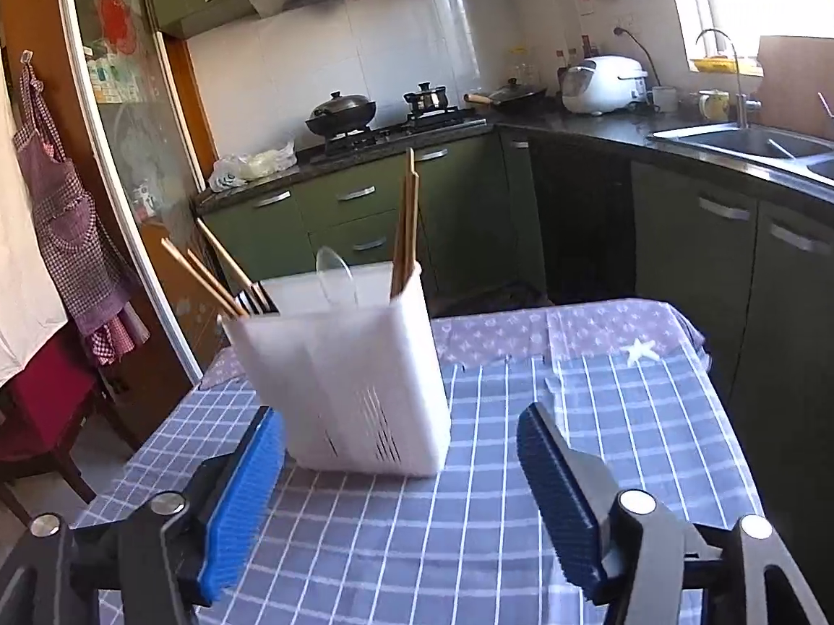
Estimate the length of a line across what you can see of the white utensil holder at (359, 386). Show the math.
True size ≈ 15.2 cm
Edges: (320, 285), (356, 471)
Size in the image = √((356 - 320)² + (471 - 285)²) = 189 px
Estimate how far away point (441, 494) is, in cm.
31.4
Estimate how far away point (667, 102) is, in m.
1.23
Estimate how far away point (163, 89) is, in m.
1.58
